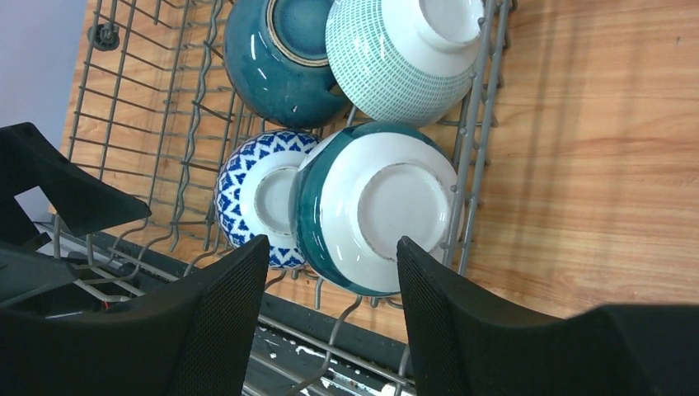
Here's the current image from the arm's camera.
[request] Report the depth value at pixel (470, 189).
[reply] 10 inches
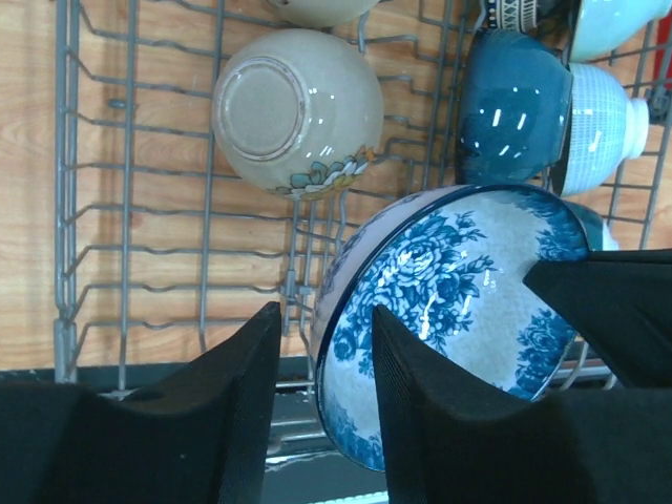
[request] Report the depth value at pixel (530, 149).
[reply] 12 inches
